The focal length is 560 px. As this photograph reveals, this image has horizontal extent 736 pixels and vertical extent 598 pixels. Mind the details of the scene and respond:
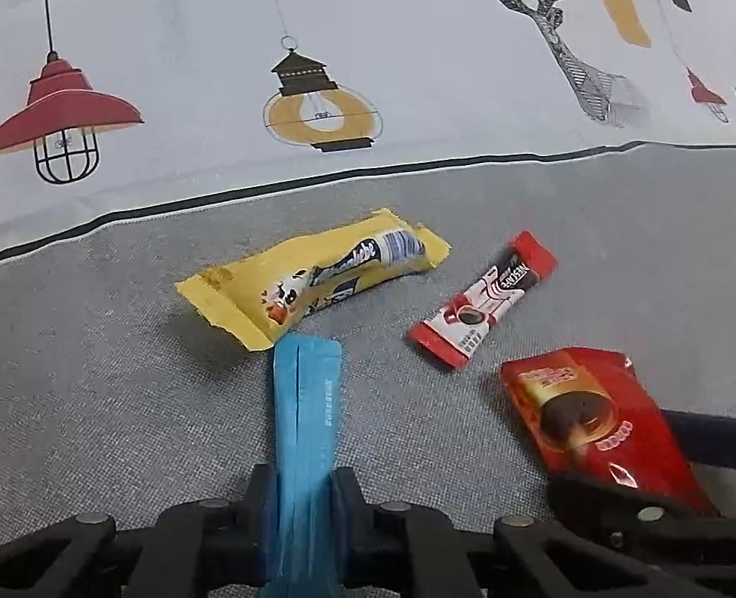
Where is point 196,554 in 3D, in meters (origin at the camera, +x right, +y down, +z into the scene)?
(-0.027, 0.040, 0.079)

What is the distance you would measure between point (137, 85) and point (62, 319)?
134 mm

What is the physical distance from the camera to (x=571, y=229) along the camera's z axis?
0.290 metres

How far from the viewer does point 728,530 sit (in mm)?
107

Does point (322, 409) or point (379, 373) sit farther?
point (379, 373)

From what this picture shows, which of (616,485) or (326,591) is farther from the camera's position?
(616,485)

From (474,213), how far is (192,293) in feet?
0.519

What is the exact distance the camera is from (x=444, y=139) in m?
0.315

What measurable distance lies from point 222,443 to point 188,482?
1.7 cm

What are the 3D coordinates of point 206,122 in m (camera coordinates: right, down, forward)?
(-0.079, -0.090, 0.266)

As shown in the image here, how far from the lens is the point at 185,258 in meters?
0.222

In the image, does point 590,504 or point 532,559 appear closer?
point 532,559

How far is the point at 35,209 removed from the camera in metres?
0.219

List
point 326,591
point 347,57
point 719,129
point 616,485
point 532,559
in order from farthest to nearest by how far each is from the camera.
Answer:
point 719,129 → point 347,57 → point 616,485 → point 326,591 → point 532,559

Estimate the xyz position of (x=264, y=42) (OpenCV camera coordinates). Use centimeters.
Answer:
(-5.5, -14.5, 29.0)

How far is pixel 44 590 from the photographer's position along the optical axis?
0.060 meters

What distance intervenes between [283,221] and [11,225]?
124 millimetres

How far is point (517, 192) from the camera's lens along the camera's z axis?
30.2 cm

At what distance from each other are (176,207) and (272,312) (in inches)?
3.91

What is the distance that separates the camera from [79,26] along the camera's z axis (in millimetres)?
243

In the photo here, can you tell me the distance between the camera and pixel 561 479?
0.167m

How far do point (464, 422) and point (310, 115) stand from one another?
7.21 inches

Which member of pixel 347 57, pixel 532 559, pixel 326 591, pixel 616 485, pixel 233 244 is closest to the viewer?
pixel 532 559
